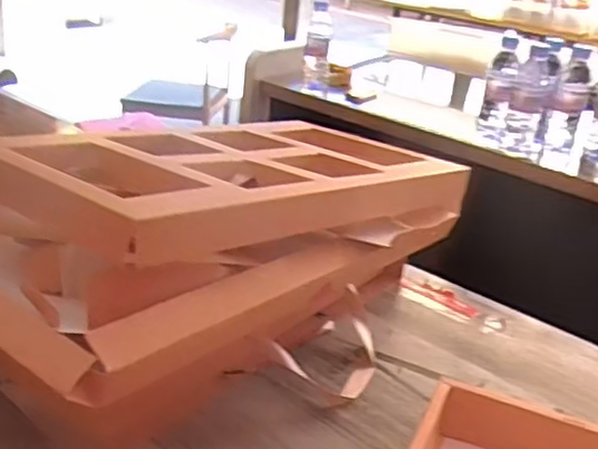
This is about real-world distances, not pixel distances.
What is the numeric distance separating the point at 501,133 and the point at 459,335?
0.537 m

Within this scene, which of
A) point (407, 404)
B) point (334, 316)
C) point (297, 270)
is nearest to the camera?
point (297, 270)

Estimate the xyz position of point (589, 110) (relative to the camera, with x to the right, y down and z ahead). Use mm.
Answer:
(508, -200, 1267)

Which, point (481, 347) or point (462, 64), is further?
point (462, 64)

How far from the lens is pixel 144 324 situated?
0.490 meters

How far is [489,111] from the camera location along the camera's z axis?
1295 millimetres

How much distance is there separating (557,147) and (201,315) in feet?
3.188

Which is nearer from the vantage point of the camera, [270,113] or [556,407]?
[556,407]

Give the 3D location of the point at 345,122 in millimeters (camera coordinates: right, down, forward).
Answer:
(98, -216, 1506)

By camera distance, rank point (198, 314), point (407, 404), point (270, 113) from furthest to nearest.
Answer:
1. point (270, 113)
2. point (407, 404)
3. point (198, 314)

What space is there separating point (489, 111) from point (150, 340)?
38.23 inches

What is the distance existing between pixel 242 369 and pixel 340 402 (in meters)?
0.111

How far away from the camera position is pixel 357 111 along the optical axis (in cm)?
149.7

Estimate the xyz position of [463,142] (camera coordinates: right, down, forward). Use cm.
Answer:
(31.4, -15.7, 137.0)

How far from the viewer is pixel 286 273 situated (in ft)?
1.947

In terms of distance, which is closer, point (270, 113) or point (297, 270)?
point (297, 270)

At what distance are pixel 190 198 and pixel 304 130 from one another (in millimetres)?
398

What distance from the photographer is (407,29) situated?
1855mm

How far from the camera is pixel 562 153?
4.273 feet

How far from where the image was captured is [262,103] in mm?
1641

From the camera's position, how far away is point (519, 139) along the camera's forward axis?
4.235 ft

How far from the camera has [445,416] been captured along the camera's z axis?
679 millimetres

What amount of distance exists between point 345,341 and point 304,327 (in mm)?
52
